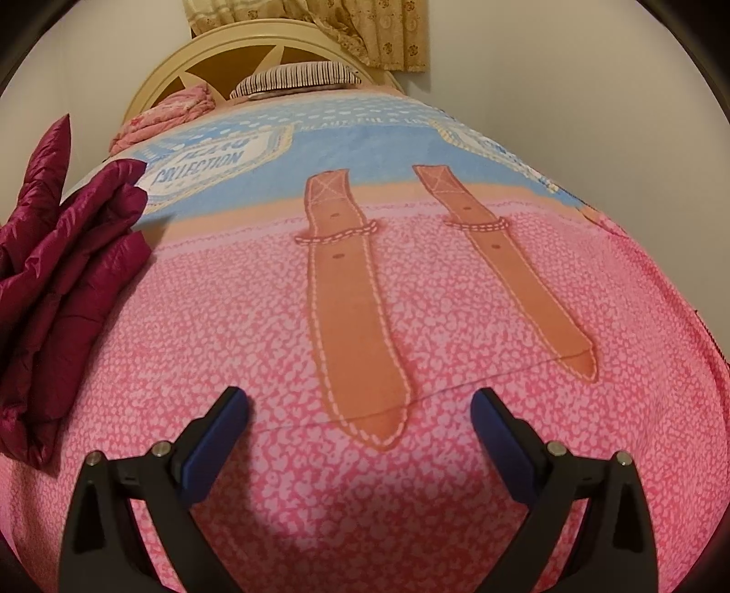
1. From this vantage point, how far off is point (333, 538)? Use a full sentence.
The estimated depth of point (333, 538) from the camera is 7.7 centimetres.
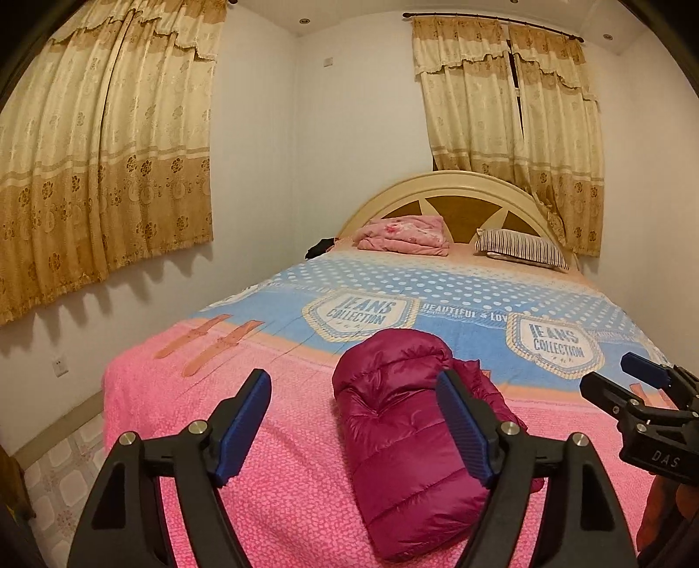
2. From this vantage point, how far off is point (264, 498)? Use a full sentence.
The estimated depth of point (264, 498) from the camera is 24.1 centimetres.
